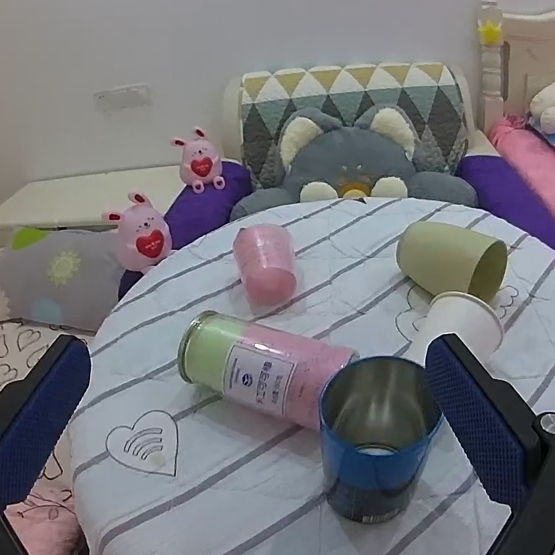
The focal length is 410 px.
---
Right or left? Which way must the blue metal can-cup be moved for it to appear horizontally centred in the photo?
left
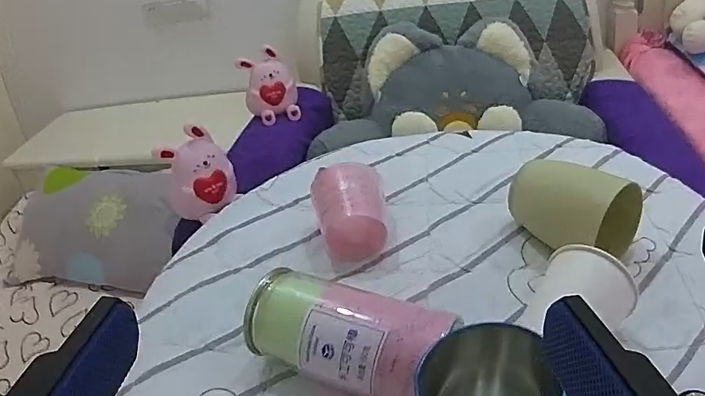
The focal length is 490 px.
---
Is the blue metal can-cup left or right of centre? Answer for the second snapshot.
right
